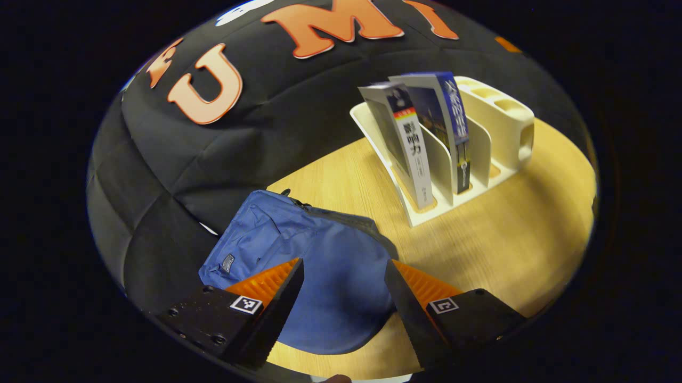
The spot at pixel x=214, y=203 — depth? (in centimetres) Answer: 66.2 centimetres
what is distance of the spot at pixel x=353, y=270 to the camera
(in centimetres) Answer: 20.8 centimetres
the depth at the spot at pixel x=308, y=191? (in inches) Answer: 21.0 inches
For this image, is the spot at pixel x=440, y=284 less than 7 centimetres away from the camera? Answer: No
